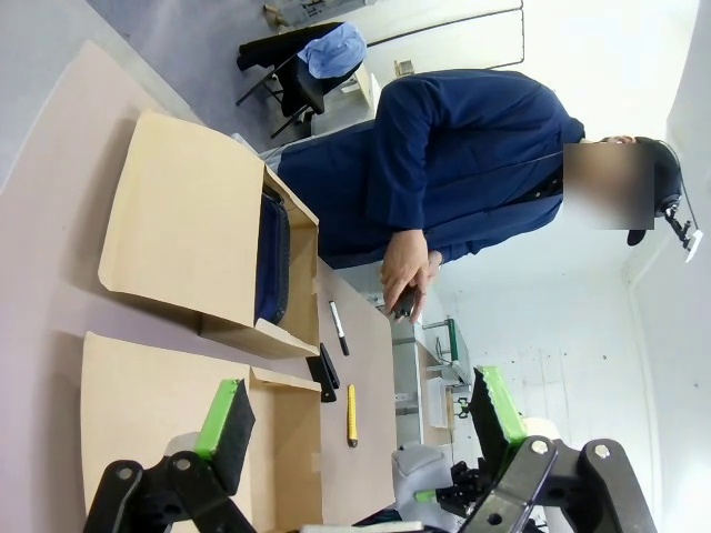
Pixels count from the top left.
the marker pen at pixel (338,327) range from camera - 35.6in
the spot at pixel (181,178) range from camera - 16.5in
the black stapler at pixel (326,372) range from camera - 30.1in
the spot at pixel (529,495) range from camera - 3.1in
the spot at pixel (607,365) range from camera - 125.8in
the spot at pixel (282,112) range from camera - 106.0in
